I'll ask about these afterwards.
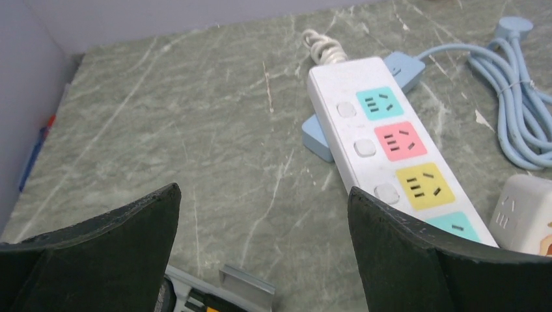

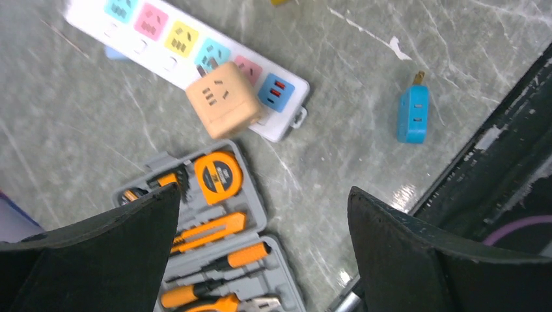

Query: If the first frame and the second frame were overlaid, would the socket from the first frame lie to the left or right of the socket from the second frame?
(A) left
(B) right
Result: (B)
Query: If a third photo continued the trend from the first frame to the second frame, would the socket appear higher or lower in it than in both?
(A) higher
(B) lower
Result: (A)
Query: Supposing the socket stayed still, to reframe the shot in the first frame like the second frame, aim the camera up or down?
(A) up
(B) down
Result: (B)
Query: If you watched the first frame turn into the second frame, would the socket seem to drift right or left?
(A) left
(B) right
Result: (A)
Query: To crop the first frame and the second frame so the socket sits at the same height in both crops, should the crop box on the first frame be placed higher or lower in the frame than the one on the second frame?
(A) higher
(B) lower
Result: (B)
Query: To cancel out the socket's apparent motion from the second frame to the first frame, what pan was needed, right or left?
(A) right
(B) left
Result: (A)
